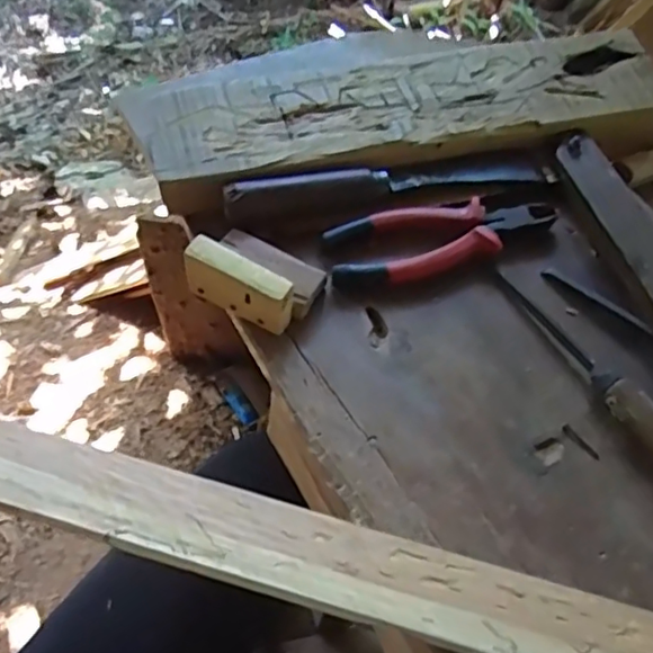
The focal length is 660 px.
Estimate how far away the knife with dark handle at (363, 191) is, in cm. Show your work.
Opposite edges: (224, 204), (532, 167)
Actual size across the view: about 24.5 cm
Size in the image = sqrt((532 - 224)^2 + (204 - 167)^2) = 310 px
Distance = focal length * actual size / size in the image = 660 * 24.5 / 310 = 52.2 cm
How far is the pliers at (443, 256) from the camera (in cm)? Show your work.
Opposite edges: (332, 267), (553, 222)
Actual size across the view: about 17.6 cm
Size in the image = sqrt((553 - 332)^2 + (267 - 222)^2) = 226 px
Distance = focal length * actual size / size in the image = 660 * 17.6 / 226 = 51.4 cm
